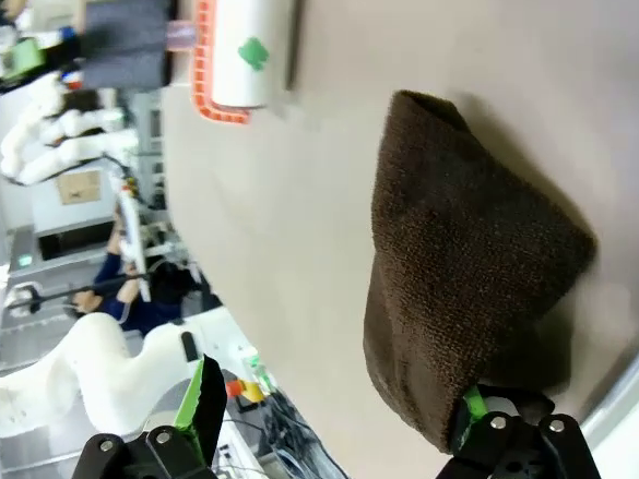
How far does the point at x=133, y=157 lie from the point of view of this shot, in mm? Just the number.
1840
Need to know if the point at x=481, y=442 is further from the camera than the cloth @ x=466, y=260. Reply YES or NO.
NO
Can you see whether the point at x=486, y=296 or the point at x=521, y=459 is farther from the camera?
point at x=486, y=296
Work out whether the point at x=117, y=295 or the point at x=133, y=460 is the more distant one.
point at x=117, y=295
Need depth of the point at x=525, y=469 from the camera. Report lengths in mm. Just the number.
79
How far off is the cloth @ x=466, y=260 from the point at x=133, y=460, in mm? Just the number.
118
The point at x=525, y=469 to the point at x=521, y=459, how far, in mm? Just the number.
4
